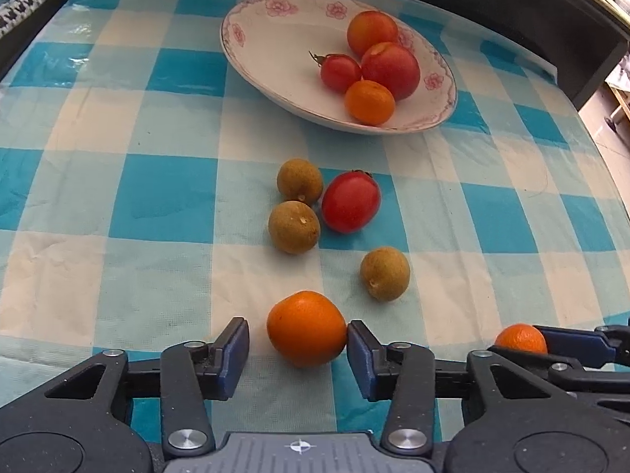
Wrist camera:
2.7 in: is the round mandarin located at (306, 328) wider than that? No
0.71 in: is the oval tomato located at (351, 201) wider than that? Yes
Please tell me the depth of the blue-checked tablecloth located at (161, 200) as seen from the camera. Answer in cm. I'd estimate 19.5 cm.
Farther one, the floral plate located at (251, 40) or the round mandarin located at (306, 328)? The floral plate, it's more distant.
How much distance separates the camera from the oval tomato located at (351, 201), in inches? Estimated at 7.7 in.
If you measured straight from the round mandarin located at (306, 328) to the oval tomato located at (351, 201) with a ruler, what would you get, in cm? About 8.2 cm, straight-line.
